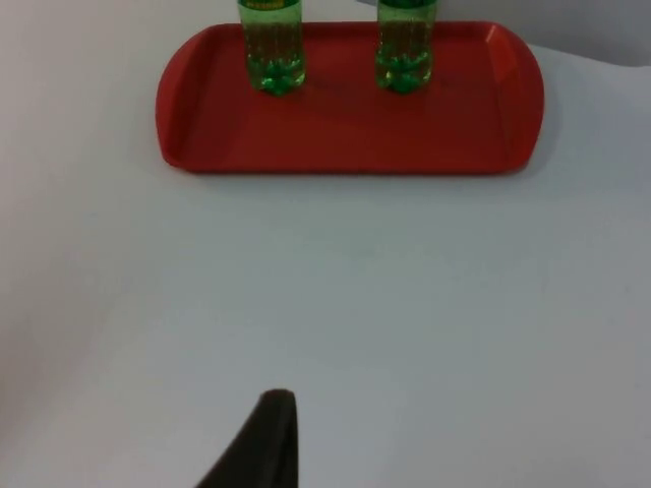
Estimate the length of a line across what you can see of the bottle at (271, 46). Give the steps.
True size ≈ 5.8 cm
Edges: (247, 48), (303, 45)
Size in pixels = sqrt((303 - 247)^2 + (48 - 45)^2) = 56 px
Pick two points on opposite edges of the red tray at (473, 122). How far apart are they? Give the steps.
True size ≈ 38.3 cm
Edges: (158, 98), (543, 98)
Size in pixels = 543 - 158 = 385 px
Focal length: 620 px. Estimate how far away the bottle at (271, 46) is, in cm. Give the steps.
Distance from the camera = focal length * true size / size in pixels = 620 * 5.8 / 56 = 64.2 cm
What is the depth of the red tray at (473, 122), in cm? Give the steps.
Distance from the camera = focal length * true size / size in pixels = 620 * 38.3 / 385 = 61.7 cm
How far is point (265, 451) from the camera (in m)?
0.087
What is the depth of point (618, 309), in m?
0.472
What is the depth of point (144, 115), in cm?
66.3
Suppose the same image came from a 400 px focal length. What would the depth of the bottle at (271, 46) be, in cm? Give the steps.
Distance from the camera = focal length * true size / size in pixels = 400 * 5.8 / 56 = 41.4 cm
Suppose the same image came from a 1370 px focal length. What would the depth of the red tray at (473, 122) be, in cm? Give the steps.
Distance from the camera = focal length * true size / size in pixels = 1370 * 38.3 / 385 = 136.3 cm
